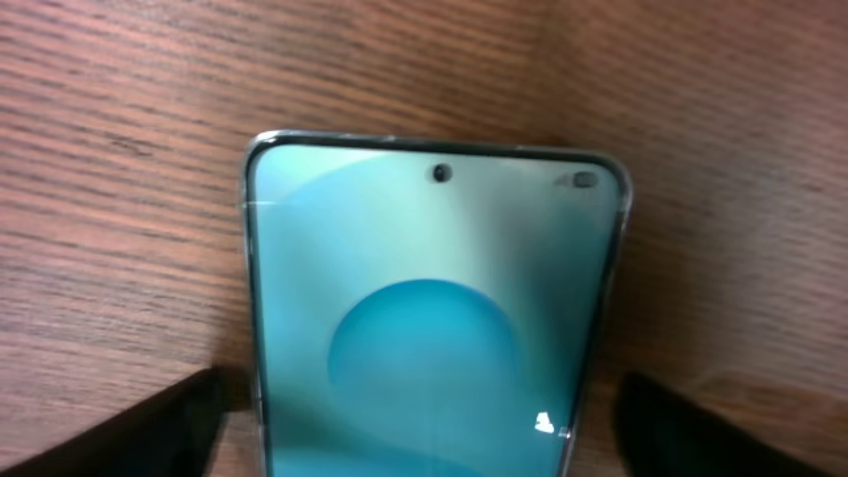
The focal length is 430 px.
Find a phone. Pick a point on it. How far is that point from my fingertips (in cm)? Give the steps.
Where the fingertips would meet: pixel (420, 392), depth: about 9.5 cm
Phone: pixel (431, 247), depth: about 8.3 cm
Forward = object depth - fingertip depth = 8.3 - 9.5 = -1.2 cm
Right of the fingertips: about 0.2 cm
Down from the fingertips: about -3.2 cm
Straight-line distance = sqrt(forward^2 + right^2 + down^2) = sqrt((-1.2)^2 + 0.2^2 + (-3.2)^2) = 3.4 cm
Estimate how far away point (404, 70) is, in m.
0.078
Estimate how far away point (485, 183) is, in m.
0.079
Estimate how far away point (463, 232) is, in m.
0.082
